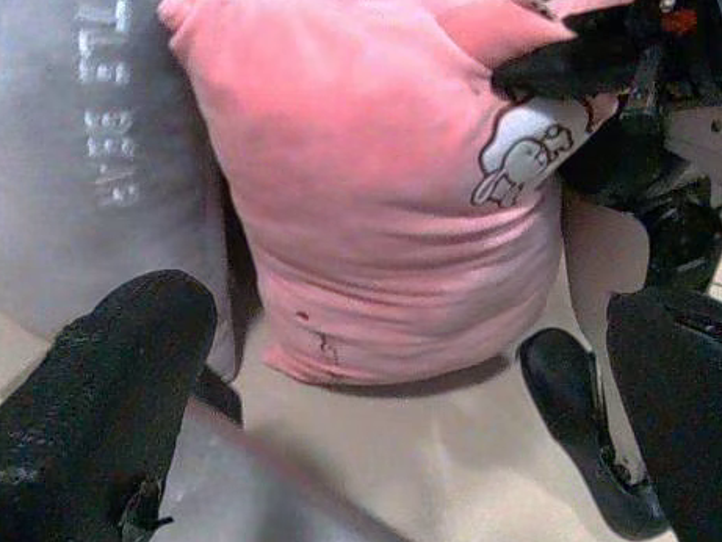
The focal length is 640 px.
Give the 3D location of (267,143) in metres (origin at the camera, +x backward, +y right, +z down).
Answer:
(-0.344, -0.051, -0.069)

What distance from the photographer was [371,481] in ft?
1.937

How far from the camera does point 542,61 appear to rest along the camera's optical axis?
30.4cm

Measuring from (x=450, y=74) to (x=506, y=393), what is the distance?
409mm

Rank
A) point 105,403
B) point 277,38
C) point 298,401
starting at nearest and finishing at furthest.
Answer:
point 105,403
point 277,38
point 298,401

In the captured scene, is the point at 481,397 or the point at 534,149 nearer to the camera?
the point at 534,149

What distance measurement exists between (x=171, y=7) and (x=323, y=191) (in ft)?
0.409

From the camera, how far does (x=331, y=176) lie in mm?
355

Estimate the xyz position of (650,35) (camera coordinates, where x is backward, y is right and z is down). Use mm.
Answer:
(-250, 114, -93)

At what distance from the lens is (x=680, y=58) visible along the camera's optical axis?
0.250m

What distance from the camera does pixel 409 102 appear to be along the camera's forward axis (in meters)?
0.323

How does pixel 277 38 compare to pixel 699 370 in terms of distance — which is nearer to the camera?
pixel 699 370

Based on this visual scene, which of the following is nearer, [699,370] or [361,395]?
[699,370]

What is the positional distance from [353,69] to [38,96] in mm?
162

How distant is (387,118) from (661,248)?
21.7 centimetres

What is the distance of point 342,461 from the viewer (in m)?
0.591

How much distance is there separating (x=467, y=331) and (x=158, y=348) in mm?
446

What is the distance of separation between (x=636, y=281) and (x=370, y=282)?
0.611 feet

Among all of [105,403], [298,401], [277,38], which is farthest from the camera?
[298,401]

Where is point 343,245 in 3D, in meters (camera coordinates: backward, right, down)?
(-0.408, -0.011, -0.016)

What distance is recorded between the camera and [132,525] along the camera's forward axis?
7.4cm

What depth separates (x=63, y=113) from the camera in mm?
328

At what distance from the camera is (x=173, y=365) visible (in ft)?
0.280
